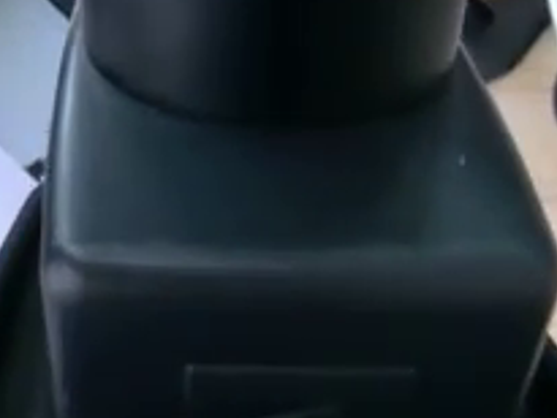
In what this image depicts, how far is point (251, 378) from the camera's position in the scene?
63 mm

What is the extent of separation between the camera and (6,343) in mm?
88

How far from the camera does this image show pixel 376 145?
6.9 cm

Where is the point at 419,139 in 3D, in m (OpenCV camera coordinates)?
(0.010, -0.005, 0.071)

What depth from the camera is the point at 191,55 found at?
2.64 inches

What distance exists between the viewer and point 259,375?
0.206 ft

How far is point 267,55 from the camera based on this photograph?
0.07m

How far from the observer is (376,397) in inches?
2.56

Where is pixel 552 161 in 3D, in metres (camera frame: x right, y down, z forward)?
(0.180, -0.031, 0.626)

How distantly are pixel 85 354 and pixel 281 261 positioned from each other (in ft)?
0.05

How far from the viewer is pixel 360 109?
0.07 meters

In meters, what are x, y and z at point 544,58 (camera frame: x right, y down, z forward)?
(0.222, -0.127, 0.797)

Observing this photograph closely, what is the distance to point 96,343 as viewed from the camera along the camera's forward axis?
0.06 metres
